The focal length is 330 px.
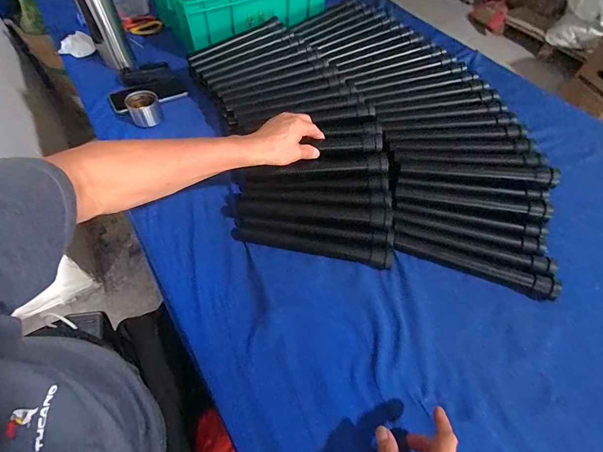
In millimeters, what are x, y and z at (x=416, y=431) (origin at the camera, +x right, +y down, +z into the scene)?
(137, 244, 383)

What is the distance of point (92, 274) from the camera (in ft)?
3.960

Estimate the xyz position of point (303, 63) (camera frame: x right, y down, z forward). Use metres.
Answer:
(0.005, -0.352, 0.712)

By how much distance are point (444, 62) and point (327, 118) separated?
0.323m

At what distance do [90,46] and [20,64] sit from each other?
2.555ft

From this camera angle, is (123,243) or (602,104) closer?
(123,243)

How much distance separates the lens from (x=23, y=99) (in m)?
1.369

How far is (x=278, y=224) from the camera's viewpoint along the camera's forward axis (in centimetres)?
54.4

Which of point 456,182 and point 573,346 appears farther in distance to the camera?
point 456,182

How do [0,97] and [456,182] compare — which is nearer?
[456,182]

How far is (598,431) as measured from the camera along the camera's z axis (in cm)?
38.1

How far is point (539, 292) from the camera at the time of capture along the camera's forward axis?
475 millimetres

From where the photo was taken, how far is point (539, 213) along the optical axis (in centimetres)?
52.5

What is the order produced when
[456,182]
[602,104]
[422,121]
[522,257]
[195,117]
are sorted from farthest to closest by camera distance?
[602,104], [195,117], [422,121], [456,182], [522,257]

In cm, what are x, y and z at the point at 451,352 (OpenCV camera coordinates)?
(20.6, 17.5, 44.5)

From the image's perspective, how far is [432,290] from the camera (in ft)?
1.615

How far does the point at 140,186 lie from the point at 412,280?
0.402m

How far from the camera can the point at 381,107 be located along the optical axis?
0.667 metres

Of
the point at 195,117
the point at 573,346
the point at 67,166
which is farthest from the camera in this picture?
the point at 195,117

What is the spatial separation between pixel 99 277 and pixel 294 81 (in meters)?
1.026

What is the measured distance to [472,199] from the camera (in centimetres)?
55.4

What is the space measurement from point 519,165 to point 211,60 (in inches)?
26.22

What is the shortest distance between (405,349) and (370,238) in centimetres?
17.1
